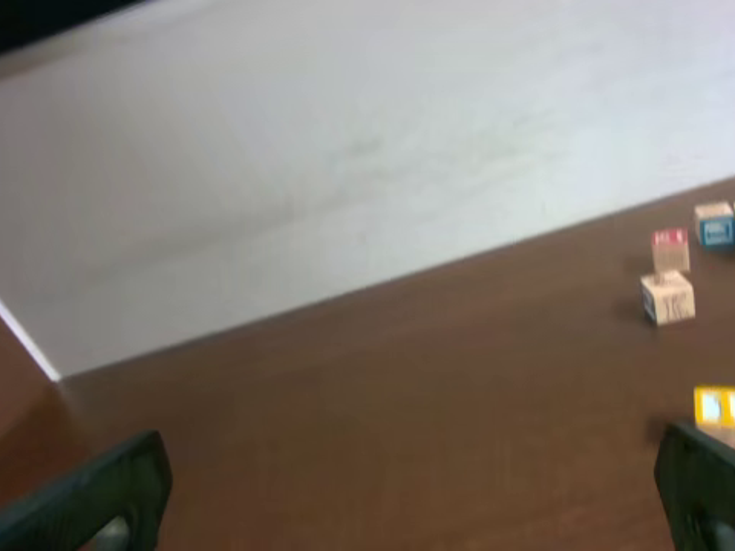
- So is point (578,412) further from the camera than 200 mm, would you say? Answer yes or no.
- Yes
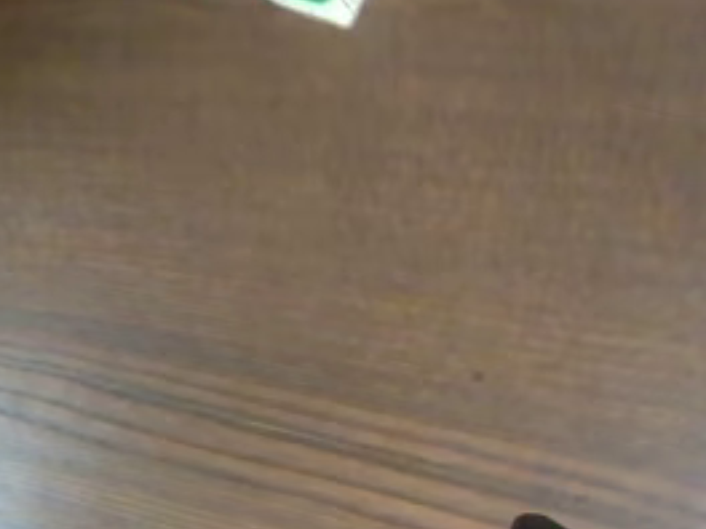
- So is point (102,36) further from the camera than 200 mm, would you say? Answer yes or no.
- Yes
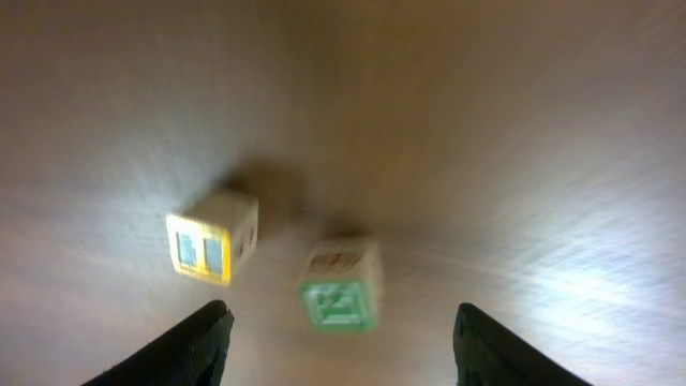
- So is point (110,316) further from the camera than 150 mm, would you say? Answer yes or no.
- Yes
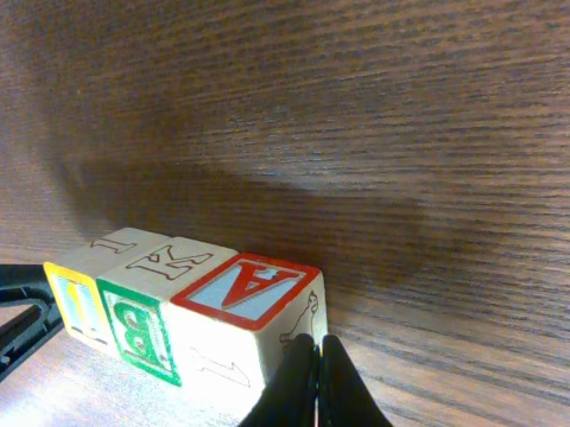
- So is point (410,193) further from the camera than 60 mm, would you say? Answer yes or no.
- Yes
